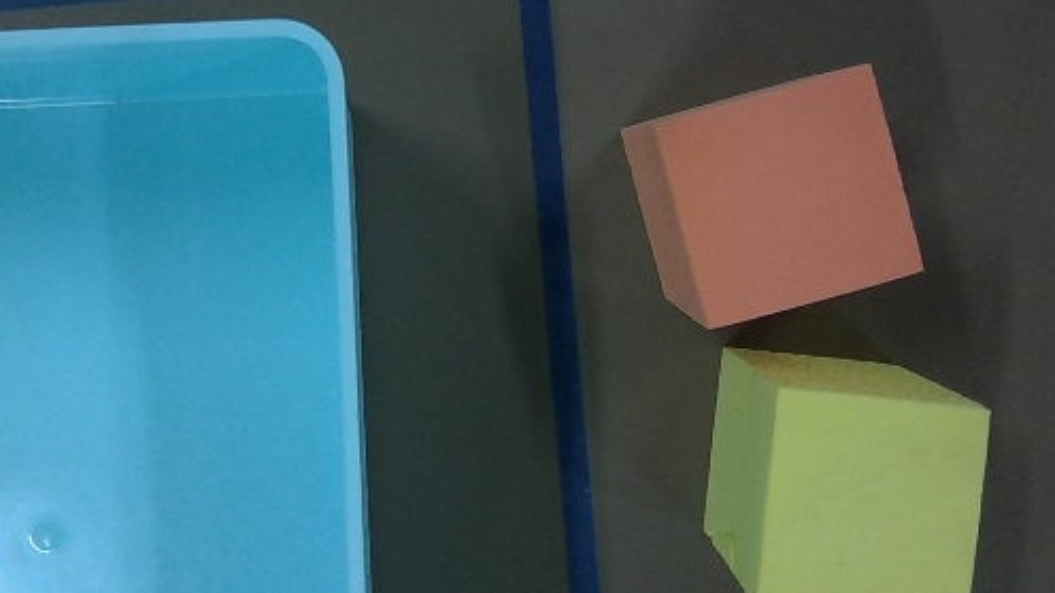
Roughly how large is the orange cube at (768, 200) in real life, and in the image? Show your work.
Physical span ≈ 7.4 cm
Edges: (649, 233), (896, 166)
Span in pixels = √((896 − 649)² + (233 − 166)²) = 256 px
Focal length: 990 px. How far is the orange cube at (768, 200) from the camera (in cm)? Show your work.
Distance = focal length × physical span / span in pixels = 990 × 7.4 / 256 = 28.6 cm
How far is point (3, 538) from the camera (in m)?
0.346
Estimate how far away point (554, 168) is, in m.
0.335
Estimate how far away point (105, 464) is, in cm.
34.3
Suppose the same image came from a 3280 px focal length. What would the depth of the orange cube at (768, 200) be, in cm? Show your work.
Distance = focal length × physical span / span in pixels = 3280 × 7.4 / 256 = 94.8 cm
